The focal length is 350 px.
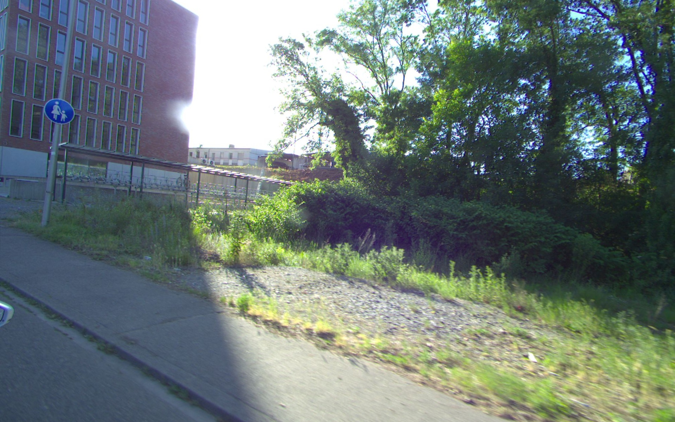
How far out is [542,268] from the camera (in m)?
15.0

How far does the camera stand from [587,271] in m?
17.1

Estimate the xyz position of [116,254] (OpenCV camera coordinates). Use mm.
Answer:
(-4943, 717, 7710)

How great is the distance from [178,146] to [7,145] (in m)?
15.2

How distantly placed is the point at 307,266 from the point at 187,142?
37.9m

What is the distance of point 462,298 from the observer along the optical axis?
8059 mm

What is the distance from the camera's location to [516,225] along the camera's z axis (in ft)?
48.7

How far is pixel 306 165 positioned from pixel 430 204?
33694mm

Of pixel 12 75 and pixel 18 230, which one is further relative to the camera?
pixel 12 75

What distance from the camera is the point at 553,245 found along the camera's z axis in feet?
50.3

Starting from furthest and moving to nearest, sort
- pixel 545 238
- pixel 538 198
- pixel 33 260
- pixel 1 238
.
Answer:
1. pixel 538 198
2. pixel 545 238
3. pixel 1 238
4. pixel 33 260

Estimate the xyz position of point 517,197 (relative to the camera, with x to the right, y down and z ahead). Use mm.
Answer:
(9271, -1163, 18023)

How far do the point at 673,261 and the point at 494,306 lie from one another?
41.6 ft

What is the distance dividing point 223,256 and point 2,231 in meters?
5.40

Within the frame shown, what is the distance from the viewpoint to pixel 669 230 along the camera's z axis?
1462 centimetres

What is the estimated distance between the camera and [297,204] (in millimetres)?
22162

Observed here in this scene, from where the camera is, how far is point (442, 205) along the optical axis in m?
17.5

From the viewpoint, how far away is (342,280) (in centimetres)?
843

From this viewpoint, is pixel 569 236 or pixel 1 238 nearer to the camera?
pixel 1 238

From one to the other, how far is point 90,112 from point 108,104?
17.0 ft

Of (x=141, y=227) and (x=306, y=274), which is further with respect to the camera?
(x=141, y=227)

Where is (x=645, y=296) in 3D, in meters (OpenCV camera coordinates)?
(12.73, 3.06, 14.41)

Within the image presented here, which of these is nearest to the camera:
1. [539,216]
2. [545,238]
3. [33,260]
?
[33,260]
